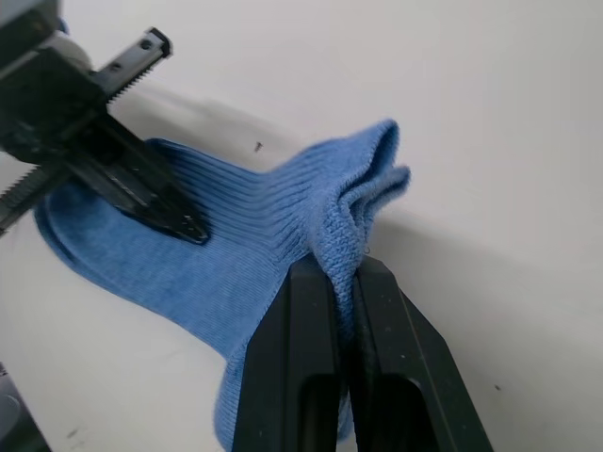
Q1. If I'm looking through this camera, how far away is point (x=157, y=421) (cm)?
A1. 16.7 cm.

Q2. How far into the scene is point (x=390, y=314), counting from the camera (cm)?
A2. 6.6 cm.

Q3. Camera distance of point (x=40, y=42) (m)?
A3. 0.146 m.

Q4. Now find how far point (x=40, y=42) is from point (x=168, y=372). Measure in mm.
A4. 152 mm.

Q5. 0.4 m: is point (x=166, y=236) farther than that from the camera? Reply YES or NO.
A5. NO.

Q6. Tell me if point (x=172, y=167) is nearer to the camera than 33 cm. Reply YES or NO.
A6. YES.

